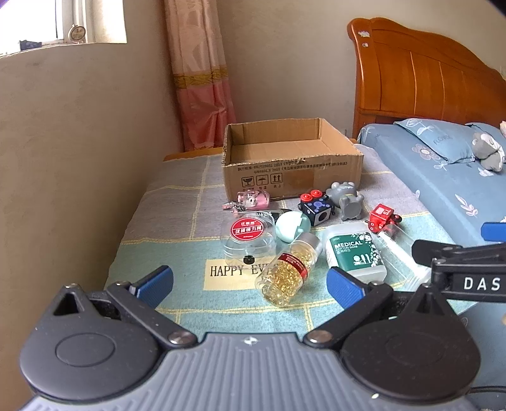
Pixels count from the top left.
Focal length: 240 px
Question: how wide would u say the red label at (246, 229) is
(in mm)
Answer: 44

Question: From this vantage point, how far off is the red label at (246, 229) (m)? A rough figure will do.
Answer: 0.32

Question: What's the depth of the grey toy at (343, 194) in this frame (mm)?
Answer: 373

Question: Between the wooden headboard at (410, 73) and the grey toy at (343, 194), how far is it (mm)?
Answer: 1199

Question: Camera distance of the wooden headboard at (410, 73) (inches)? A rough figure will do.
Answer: 37

